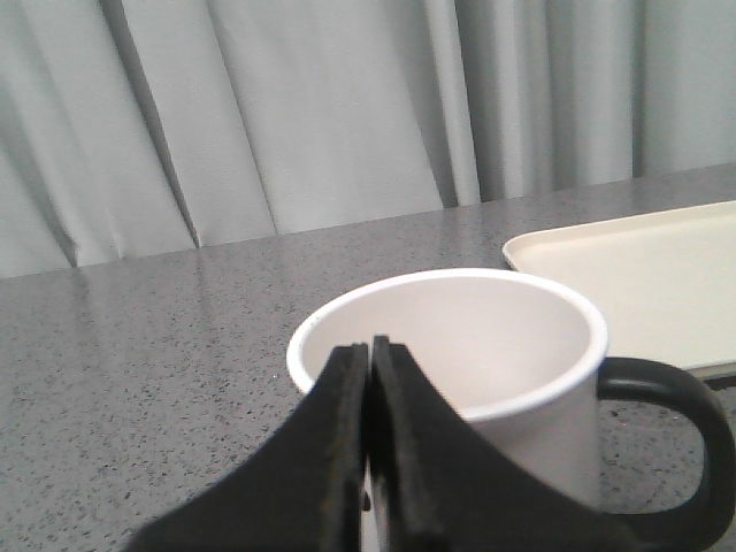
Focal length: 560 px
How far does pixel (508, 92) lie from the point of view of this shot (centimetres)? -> 62 cm
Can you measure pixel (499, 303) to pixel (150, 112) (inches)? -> 20 in
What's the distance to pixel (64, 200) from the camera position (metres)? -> 0.62 m
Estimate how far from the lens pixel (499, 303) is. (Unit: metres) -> 0.20 m
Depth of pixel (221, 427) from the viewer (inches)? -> 12 in
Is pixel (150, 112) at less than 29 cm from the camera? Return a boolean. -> False
